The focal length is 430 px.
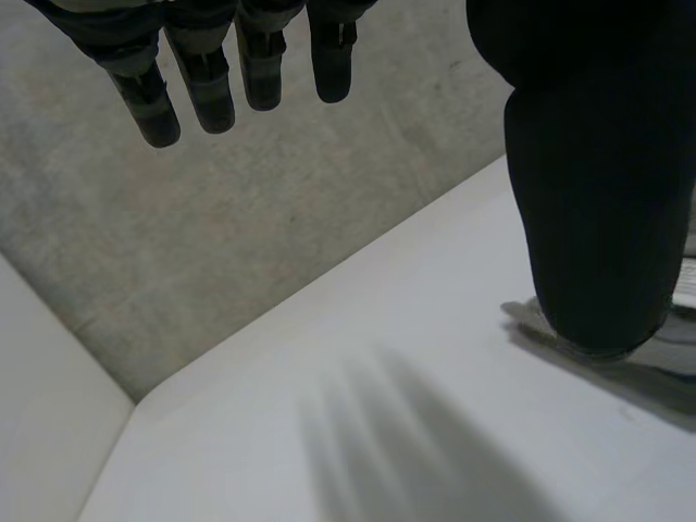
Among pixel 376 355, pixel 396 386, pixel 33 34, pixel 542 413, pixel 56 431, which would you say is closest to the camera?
pixel 542 413

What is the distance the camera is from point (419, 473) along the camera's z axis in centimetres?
23.4

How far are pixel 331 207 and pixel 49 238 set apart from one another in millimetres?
403

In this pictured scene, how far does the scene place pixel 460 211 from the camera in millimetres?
591

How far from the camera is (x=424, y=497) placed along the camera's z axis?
8.62 inches

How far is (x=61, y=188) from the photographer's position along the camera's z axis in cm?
58.4

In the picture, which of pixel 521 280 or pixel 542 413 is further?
pixel 521 280

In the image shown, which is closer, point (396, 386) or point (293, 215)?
point (396, 386)

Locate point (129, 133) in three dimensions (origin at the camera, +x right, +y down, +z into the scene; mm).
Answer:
(-305, -183, 591)

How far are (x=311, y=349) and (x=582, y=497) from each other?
0.309 metres

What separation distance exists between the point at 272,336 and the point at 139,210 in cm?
27.1

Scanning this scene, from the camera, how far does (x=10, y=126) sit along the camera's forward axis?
1.832ft

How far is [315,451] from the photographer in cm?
30.0

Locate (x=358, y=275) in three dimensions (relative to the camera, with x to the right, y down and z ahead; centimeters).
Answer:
(1.3, 1.5, 58.7)

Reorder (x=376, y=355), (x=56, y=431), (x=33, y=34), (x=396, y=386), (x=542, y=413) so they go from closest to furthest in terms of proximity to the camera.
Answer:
(x=542, y=413)
(x=396, y=386)
(x=376, y=355)
(x=56, y=431)
(x=33, y=34)

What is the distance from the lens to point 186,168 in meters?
0.615

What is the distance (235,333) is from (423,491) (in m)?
0.500

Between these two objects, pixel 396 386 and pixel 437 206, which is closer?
pixel 396 386

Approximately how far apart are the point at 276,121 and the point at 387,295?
32.9cm

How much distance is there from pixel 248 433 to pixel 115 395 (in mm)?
346

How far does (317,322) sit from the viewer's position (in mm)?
517

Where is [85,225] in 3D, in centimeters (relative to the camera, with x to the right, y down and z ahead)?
(-37.3, -5.5, 59.9)

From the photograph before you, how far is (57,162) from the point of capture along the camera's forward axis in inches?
22.74
